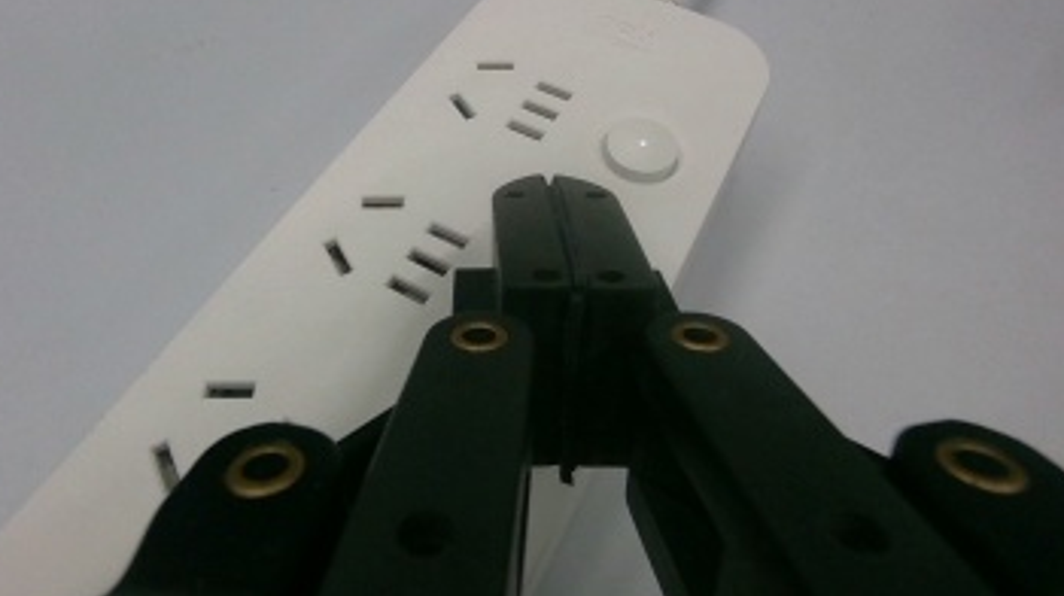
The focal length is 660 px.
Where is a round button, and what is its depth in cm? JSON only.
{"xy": [642, 150], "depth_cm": 12.8}
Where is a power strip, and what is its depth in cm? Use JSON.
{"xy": [588, 83], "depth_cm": 14.1}
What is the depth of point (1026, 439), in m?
0.13
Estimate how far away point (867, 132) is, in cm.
17.6
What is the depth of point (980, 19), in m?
0.20
